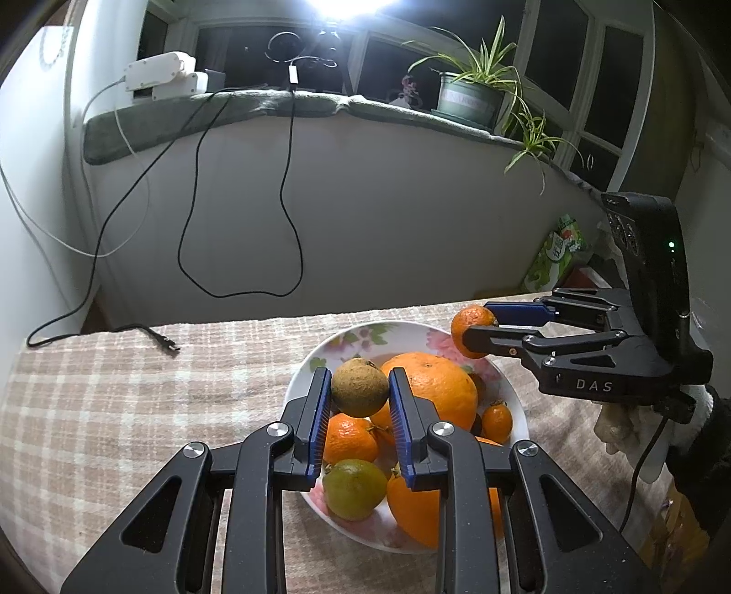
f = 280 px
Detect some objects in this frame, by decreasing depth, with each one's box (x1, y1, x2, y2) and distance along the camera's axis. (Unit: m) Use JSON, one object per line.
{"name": "green snack bag", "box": [520, 215, 588, 292], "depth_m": 0.703}
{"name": "potted spider plant", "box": [408, 16, 521, 131], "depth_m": 0.431}
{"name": "potted spider plant", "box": [504, 97, 584, 195], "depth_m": 0.365}
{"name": "white floral plate", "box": [285, 321, 529, 554], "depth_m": 0.226}
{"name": "large orange fruit", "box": [370, 352, 477, 433], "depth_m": 0.154}
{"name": "large orange fruit", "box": [323, 413, 379, 465], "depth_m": 0.146}
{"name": "green lime", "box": [323, 459, 387, 521], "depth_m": 0.117}
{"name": "large orange fruit", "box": [387, 467, 503, 549], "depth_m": 0.096}

